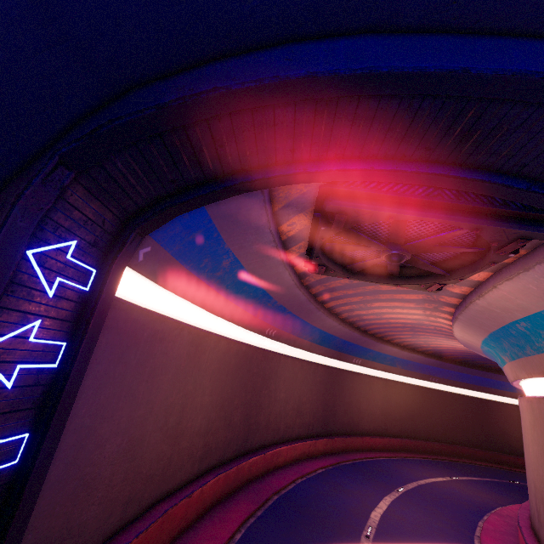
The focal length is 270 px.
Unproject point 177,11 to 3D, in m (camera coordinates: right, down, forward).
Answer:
(-1.22, -3.35, 3.49)

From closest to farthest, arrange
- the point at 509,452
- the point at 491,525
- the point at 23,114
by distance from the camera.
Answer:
the point at 23,114 → the point at 491,525 → the point at 509,452

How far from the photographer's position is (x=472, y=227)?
21.9 feet

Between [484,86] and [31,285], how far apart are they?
741 centimetres

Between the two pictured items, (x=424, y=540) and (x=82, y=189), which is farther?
(x=424, y=540)

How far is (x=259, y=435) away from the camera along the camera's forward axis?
1822 centimetres

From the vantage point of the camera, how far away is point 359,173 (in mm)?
6078

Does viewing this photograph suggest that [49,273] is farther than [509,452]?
No

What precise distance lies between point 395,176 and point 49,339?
742 cm

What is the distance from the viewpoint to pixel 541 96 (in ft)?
13.2

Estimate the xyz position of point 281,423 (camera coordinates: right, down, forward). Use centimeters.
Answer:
(75, 1163, 2084)

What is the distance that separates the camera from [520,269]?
8672mm

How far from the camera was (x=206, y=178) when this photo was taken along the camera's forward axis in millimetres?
5871

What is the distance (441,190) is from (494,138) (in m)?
1.73

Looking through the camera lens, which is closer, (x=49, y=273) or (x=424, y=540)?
(x=49, y=273)

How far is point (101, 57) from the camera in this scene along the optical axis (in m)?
3.54

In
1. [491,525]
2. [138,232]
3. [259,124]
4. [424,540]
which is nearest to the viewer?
[259,124]

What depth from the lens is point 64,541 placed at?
6266 mm

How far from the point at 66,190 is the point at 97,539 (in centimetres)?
911

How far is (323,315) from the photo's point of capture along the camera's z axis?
66.8ft

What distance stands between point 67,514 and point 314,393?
21.6m

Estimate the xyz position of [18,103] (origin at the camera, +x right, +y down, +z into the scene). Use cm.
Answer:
(-302, -201, 324)

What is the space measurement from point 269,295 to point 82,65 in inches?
483
